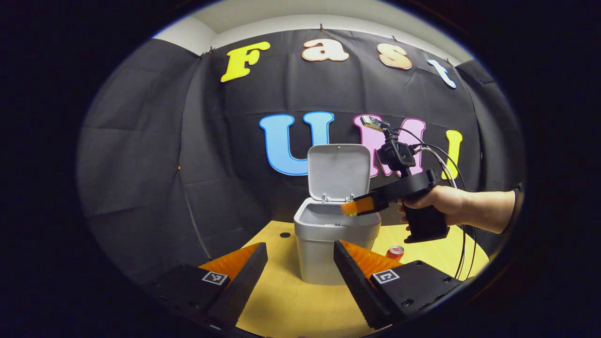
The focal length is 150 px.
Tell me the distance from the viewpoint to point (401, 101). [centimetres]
~49.0 cm
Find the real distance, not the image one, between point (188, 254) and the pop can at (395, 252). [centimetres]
~101.8 cm
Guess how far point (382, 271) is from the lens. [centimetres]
~7.2 cm
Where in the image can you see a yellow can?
I can't answer that: there isn't a yellow can in the photo.
